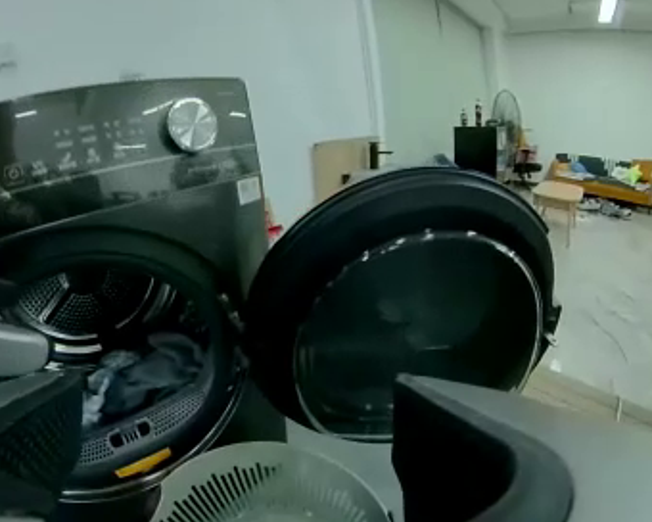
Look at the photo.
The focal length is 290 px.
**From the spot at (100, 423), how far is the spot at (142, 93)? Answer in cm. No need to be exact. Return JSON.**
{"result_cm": 54}

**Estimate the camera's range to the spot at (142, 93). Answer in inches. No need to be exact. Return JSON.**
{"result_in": 9}

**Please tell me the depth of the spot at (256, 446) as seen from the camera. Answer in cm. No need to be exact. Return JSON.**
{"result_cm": 43}

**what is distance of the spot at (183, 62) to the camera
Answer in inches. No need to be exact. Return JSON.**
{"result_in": 36}

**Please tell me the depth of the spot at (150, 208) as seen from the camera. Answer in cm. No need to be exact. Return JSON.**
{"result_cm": 28}

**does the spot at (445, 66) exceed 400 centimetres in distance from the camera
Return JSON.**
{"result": false}

